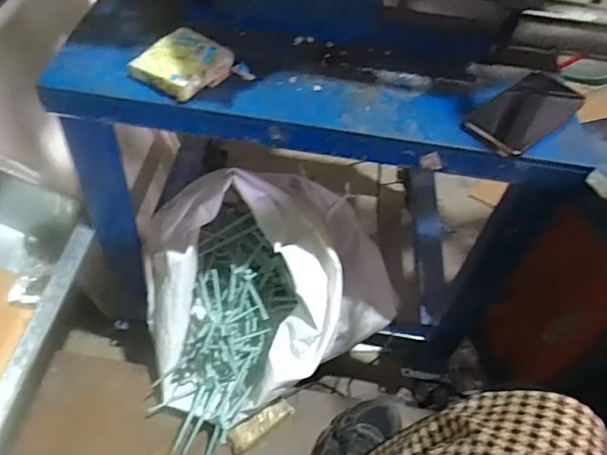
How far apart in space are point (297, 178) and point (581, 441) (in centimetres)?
62.1

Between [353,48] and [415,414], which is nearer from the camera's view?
[353,48]

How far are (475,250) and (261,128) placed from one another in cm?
37.8

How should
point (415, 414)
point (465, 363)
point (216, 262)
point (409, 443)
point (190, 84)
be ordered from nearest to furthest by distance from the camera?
1. point (409, 443)
2. point (190, 84)
3. point (216, 262)
4. point (415, 414)
5. point (465, 363)

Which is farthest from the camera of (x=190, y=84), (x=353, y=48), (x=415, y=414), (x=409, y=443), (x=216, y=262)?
(x=415, y=414)

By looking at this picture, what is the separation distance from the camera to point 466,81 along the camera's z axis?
2.253 feet

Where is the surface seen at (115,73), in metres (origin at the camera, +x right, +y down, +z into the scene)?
(-0.223, -0.183, 0.616)

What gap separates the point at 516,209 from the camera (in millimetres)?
674

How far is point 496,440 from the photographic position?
43.1 cm

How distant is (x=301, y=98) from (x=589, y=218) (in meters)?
0.44

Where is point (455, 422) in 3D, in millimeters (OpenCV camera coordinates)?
(142, 183, 488)

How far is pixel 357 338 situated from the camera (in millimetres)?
899

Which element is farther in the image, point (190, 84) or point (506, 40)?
point (506, 40)

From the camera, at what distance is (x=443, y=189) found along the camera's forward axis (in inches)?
62.05

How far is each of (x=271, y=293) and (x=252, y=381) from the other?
0.492ft

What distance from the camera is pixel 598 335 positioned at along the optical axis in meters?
0.77

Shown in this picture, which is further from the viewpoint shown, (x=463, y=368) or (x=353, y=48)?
(x=463, y=368)

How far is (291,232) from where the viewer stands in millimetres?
777

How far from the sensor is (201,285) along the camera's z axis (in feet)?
2.83

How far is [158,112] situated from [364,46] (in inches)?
10.64

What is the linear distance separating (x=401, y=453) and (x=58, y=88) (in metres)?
0.56

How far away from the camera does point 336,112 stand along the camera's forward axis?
61.0 centimetres

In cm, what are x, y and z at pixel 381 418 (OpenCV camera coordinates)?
(12.5, 30.8, 83.7)
